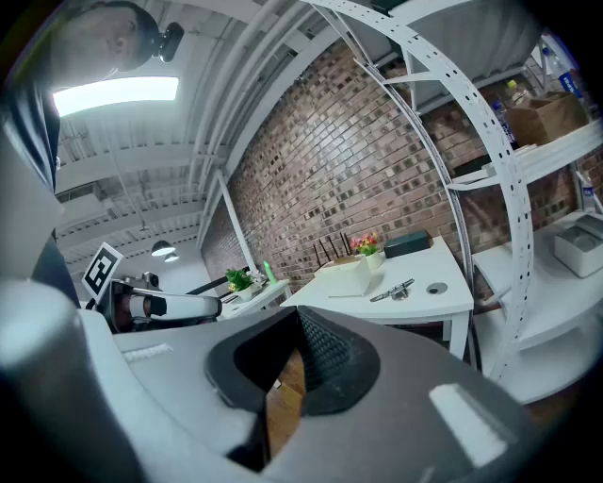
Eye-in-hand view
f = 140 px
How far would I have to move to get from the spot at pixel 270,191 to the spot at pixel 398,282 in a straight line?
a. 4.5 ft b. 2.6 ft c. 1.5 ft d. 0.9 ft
a
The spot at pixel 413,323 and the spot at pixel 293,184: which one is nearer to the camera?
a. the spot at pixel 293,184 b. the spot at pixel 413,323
b
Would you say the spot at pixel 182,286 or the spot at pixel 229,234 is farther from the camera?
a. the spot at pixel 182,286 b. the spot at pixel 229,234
a
